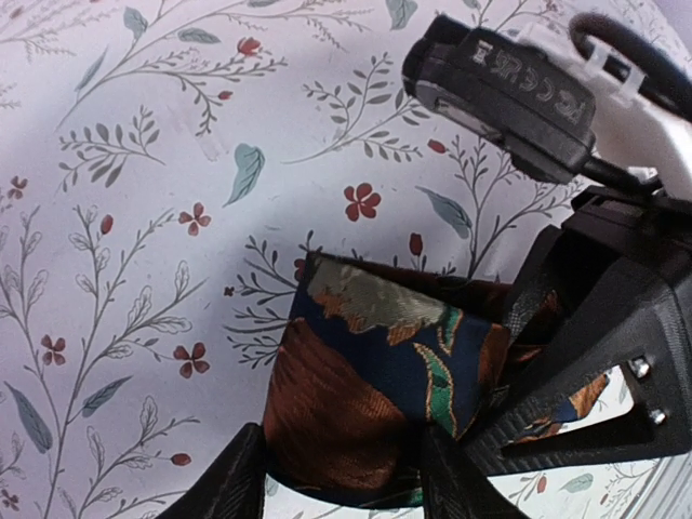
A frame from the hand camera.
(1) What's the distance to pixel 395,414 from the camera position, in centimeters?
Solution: 8.4 cm
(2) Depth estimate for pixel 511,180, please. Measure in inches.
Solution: 6.8 in
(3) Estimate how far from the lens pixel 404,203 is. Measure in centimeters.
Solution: 15.7 cm
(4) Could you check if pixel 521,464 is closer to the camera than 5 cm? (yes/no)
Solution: no
